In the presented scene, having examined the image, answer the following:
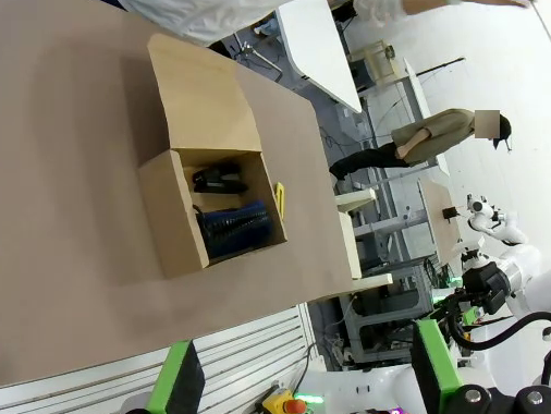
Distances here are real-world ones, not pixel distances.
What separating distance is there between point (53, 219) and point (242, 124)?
38.7cm

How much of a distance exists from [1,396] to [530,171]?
14.400 ft

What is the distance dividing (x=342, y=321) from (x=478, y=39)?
3.48 m

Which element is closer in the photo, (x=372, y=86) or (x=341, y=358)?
(x=341, y=358)

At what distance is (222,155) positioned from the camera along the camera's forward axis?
0.70 meters

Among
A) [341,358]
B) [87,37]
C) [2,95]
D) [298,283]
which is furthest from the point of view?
[341,358]

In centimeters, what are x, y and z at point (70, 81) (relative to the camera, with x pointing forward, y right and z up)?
(52.1, -31.0, 19.1)

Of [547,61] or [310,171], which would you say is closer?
[310,171]

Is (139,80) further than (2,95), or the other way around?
(139,80)

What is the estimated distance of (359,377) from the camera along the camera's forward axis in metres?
0.90

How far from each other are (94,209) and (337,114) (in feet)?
11.79

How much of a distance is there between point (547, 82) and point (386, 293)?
9.886ft

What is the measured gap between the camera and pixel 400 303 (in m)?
2.51

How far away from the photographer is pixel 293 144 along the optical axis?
1047 millimetres

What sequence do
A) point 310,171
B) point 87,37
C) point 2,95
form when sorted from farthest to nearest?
point 310,171 > point 87,37 > point 2,95

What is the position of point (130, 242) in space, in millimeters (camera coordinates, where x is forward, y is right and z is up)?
(554, -214, -50)

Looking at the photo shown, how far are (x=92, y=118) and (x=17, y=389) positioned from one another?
423mm

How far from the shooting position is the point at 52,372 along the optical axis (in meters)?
0.39

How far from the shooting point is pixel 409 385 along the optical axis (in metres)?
0.78

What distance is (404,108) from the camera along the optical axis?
4225 mm

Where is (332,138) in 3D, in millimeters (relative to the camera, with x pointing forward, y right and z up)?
(3616, 527, 636)

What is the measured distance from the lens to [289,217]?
93.7 centimetres

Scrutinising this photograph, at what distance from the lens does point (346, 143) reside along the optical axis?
3896 millimetres
